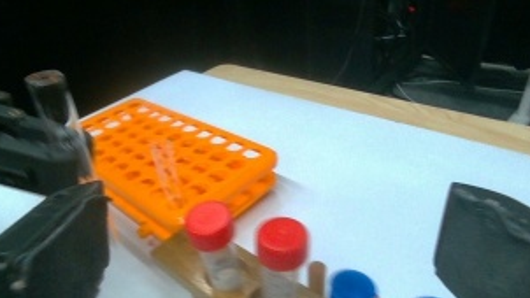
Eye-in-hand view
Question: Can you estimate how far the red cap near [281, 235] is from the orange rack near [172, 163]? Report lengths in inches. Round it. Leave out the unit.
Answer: 6

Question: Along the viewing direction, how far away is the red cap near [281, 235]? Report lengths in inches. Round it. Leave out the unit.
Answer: 6

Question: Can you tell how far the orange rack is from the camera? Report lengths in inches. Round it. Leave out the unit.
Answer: 11

